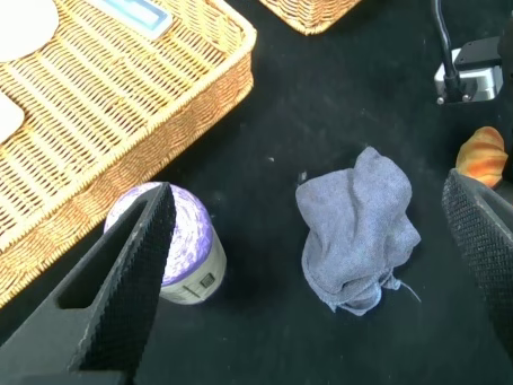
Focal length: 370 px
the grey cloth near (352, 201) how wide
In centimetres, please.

9.4 cm

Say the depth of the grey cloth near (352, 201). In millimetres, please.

291 mm

